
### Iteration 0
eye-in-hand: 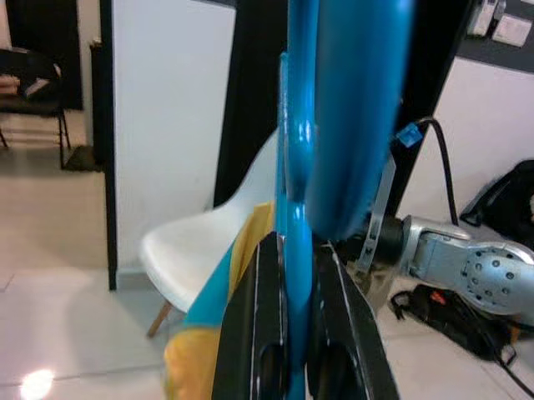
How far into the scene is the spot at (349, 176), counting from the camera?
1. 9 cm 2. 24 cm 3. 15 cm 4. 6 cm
4.
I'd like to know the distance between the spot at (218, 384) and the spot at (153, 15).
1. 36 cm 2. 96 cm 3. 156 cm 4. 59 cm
2.

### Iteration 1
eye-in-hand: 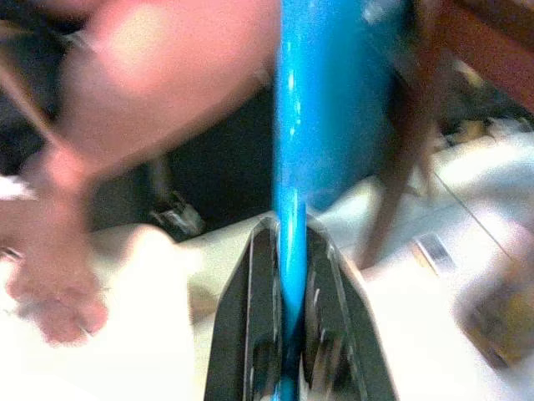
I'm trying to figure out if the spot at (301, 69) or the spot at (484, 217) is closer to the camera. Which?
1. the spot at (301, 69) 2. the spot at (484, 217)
1.
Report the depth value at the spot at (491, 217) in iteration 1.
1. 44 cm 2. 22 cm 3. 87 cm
3.

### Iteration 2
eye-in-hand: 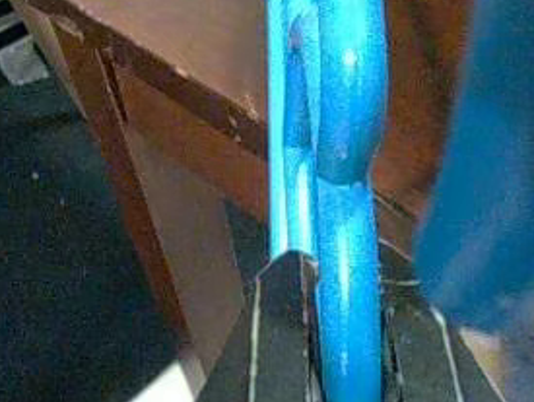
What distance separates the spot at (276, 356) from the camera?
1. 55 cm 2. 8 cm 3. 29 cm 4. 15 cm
2.
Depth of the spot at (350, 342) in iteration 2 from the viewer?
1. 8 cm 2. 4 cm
1.
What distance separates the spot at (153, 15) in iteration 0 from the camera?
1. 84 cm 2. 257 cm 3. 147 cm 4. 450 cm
1.
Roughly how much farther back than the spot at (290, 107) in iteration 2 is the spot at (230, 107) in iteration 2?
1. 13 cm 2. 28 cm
1.
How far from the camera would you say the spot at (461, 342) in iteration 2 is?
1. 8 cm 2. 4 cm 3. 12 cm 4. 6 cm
1.
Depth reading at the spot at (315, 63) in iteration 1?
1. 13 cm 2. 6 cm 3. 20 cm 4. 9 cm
4.
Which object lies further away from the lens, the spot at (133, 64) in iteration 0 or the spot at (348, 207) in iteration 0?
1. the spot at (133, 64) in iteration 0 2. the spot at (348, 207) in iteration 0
1.
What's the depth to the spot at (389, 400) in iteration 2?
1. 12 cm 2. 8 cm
2.
